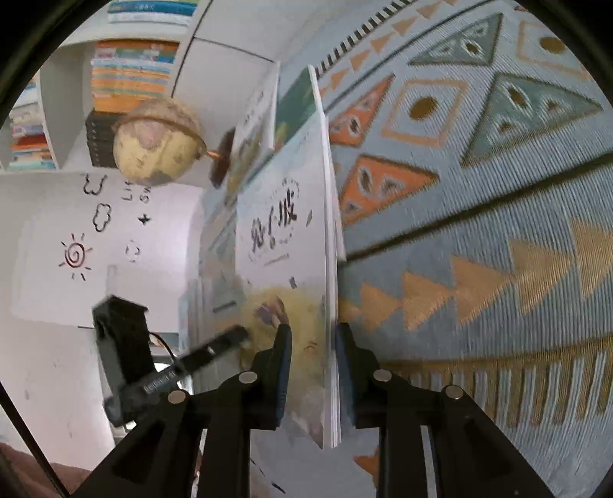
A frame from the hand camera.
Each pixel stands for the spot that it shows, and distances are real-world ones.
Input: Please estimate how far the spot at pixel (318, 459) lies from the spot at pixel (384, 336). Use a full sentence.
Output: The vector from the spot at pixel (318, 459) to the spot at pixel (384, 336) has a length of 12.0cm.
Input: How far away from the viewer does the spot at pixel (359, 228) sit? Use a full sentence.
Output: Along the camera's viewing axis, the spot at pixel (359, 228) is 13.0cm out.
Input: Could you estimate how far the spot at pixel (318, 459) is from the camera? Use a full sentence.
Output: The distance between the camera and the spot at pixel (318, 459) comes out to 14.0cm.
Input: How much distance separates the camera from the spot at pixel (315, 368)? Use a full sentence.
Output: The camera sees the spot at pixel (315, 368) at a depth of 13.9cm.
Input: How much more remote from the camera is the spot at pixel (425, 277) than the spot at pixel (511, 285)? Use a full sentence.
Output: Depth-wise, the spot at pixel (425, 277) exceeds the spot at pixel (511, 285) by 3.2cm.
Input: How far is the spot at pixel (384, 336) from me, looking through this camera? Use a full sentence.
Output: The range from the camera to the spot at pixel (384, 336) is 11.1cm.
